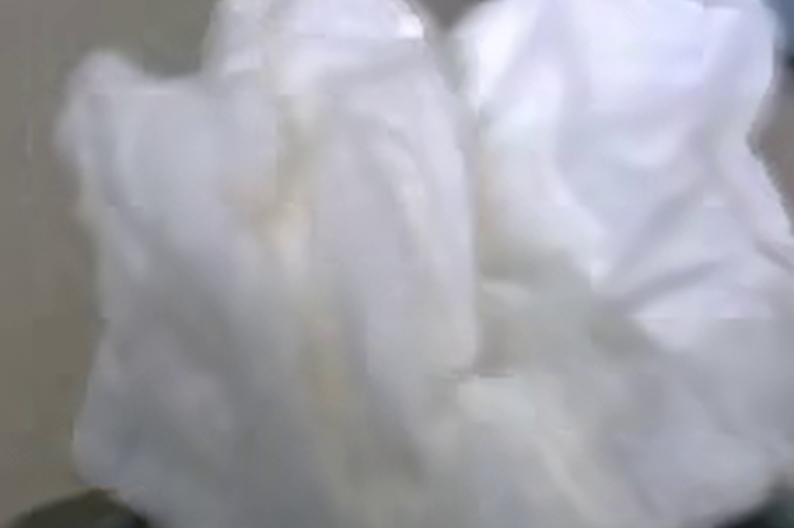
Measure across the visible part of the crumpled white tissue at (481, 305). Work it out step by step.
True size ~ 5.0 cm
Edge pixels: (77, 463), (778, 190)
Size in the image = sqrt((778 - 77)**2 + (463 - 190)**2) = 752 px
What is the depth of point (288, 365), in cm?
7.8
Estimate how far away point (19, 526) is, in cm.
9.1
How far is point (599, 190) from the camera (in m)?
0.086
